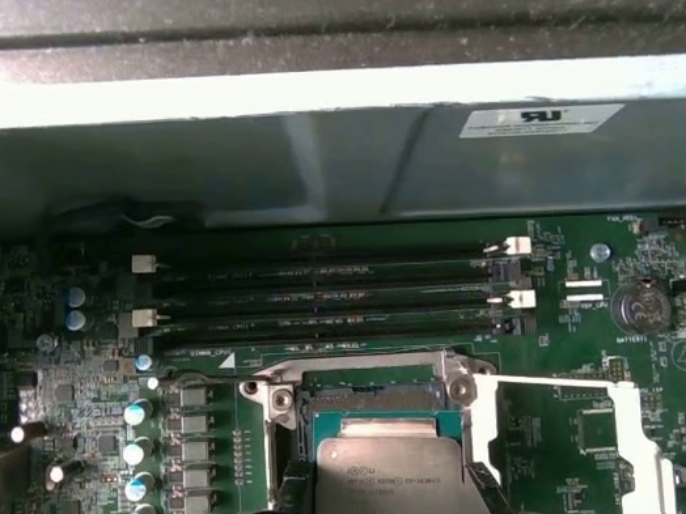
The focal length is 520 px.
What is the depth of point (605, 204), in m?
0.207
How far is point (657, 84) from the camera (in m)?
0.066
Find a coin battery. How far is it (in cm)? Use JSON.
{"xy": [640, 301], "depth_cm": 20.8}
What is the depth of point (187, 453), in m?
0.198
